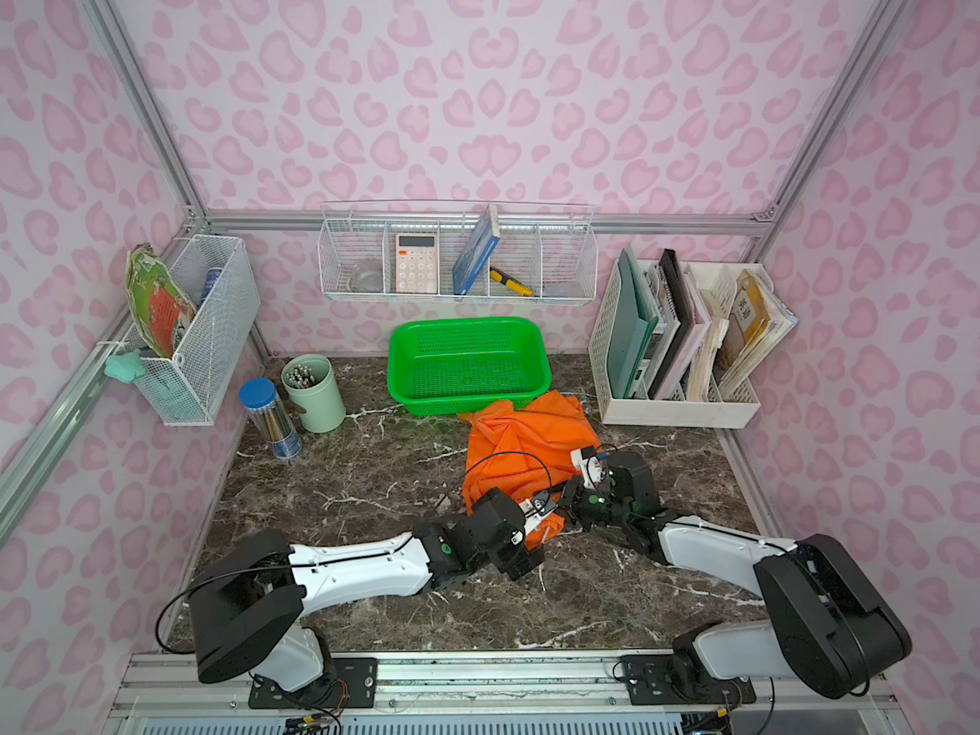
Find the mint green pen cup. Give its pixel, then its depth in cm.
(309, 380), 95.0 cm
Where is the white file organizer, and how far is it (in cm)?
(650, 358), 100.9 cm
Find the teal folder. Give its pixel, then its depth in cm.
(633, 329), 88.8 cm
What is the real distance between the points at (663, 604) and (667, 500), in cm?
21.4
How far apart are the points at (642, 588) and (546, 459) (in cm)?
30.8
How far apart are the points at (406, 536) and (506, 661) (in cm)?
37.2
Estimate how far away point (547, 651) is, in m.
0.789
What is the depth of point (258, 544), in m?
0.461
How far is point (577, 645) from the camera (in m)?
0.788
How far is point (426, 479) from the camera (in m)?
1.000
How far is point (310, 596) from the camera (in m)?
0.447
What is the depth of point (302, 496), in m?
0.976
